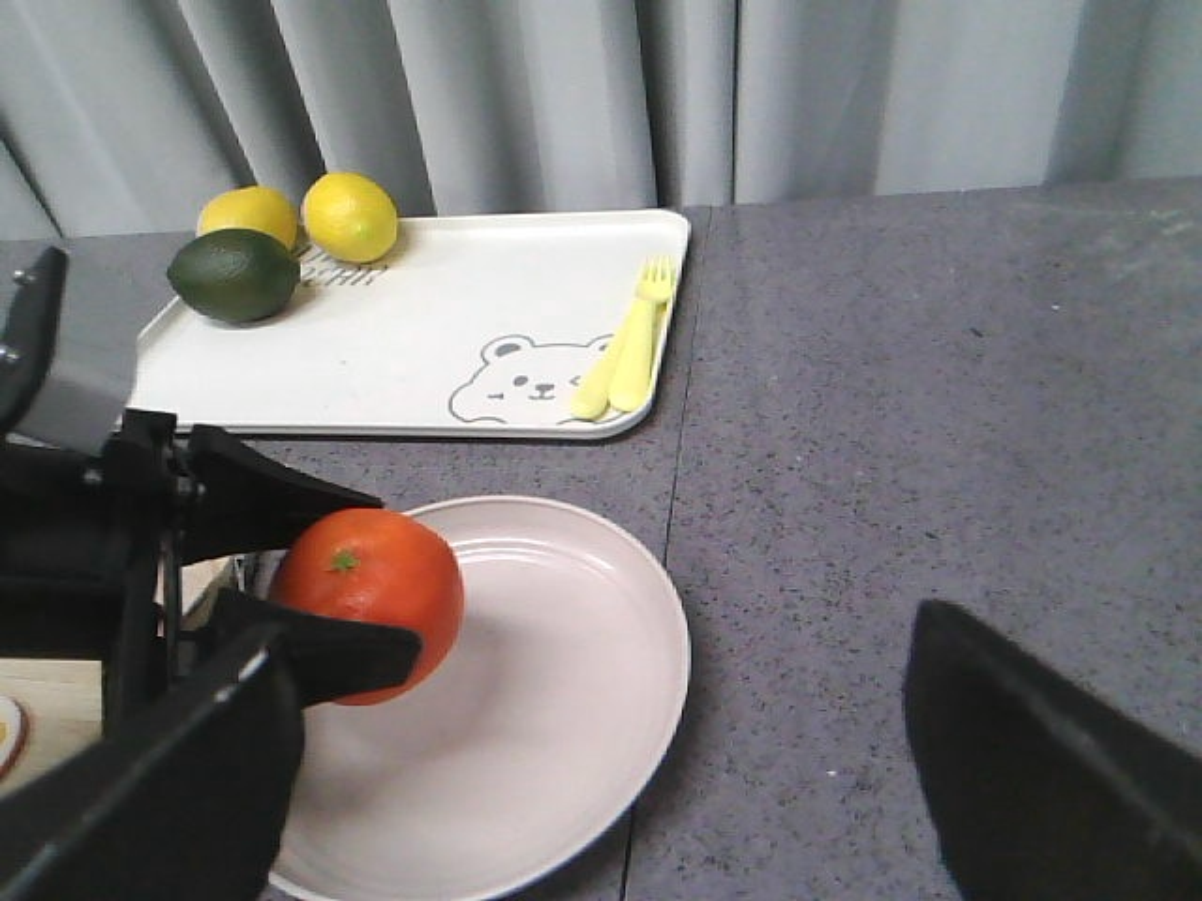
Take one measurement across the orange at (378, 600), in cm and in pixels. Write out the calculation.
Actual size ≈ 7.0 cm
Edges: (323, 517), (429, 676)
Size in the image = √((429 - 323)² + (676 - 517)²) = 191 px
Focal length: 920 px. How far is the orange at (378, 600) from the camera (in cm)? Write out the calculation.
Depth = focal length × actual size / size in the image = 920 × 7.0 / 191 = 33.7 cm
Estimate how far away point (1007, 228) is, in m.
0.642
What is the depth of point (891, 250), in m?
0.640
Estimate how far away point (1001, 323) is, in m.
0.556
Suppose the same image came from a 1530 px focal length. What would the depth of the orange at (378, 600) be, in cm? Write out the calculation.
Depth = focal length × actual size / size in the image = 1530 × 7.0 / 191 = 56.1 cm
